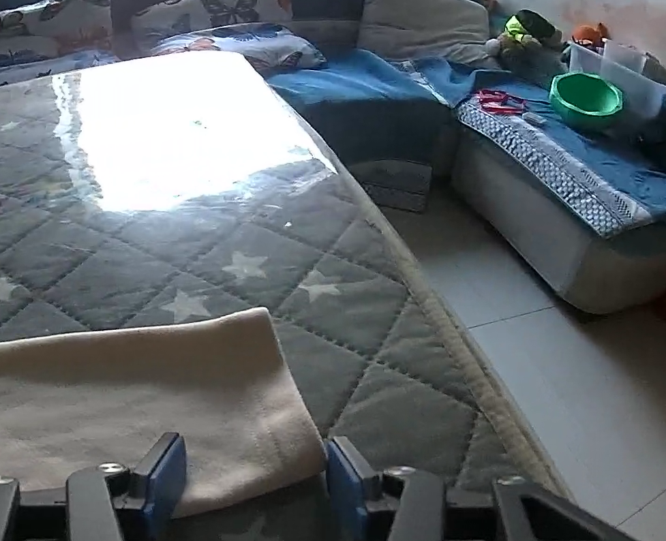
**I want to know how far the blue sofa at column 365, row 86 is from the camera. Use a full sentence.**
From the lens, the blue sofa at column 365, row 86 is about 1.54 m away.

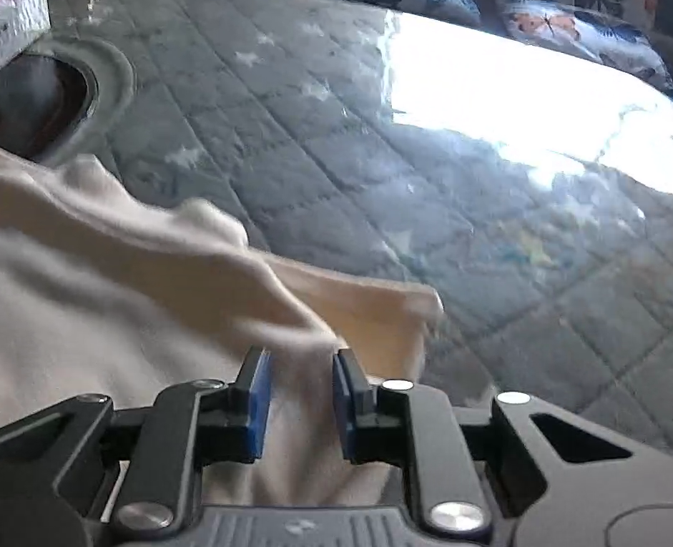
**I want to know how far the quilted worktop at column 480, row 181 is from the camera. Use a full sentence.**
From the lens, the quilted worktop at column 480, row 181 is about 0.31 m away.

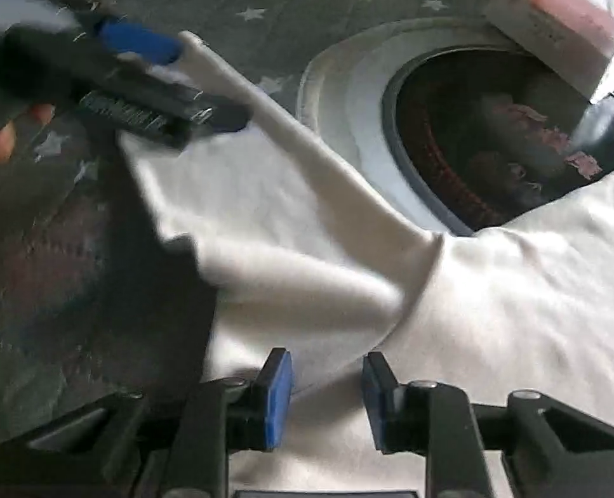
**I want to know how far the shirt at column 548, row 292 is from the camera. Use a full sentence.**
From the lens, the shirt at column 548, row 292 is about 0.20 m away.

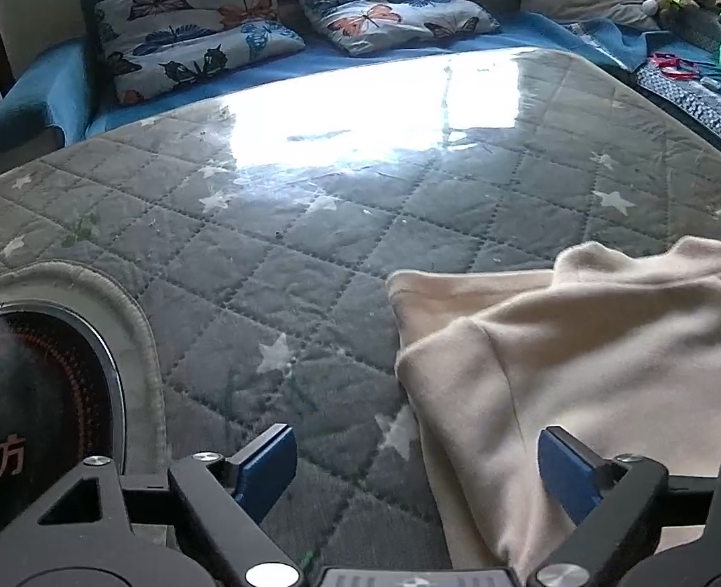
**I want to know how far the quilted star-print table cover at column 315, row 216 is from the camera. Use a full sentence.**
From the lens, the quilted star-print table cover at column 315, row 216 is about 0.30 m away.

